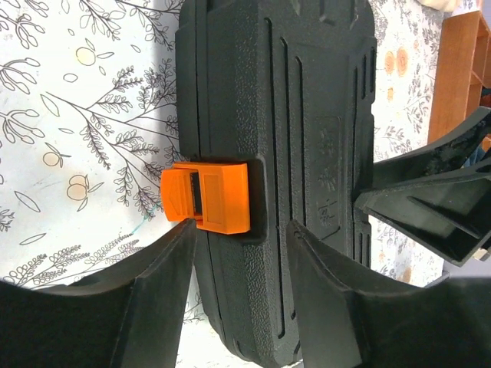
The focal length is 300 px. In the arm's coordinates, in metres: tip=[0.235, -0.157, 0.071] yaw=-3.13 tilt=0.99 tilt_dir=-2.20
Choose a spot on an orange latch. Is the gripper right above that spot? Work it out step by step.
Orange latch: at (209, 193)
Spot straight below the gripper: (233, 223)
Gap right in the picture ~ -0.005 m
Gap up in the picture ~ 0.015 m
Picture right, in the arm's axes = (cos(yaw), sin(yaw)) = (cos(-3.13), sin(-3.13)) = (-1.000, -0.012)
Picture up, in the arm's axes = (-sin(yaw), cos(yaw)) = (0.012, -1.000)
Move = gap right * picture right + gap up * picture up = -0.005 * (-1.000, -0.012) + 0.015 * (0.012, -1.000) = (0.005, -0.015) m
New position = tip + move = (0.235, -0.157) + (0.005, -0.015) = (0.240, -0.172) m
Length of the move = sqrt(0.005**2 + (-0.015)**2) = 0.016 m
Lined up (within 0.02 m)? 0.016 < 0.02, so yes
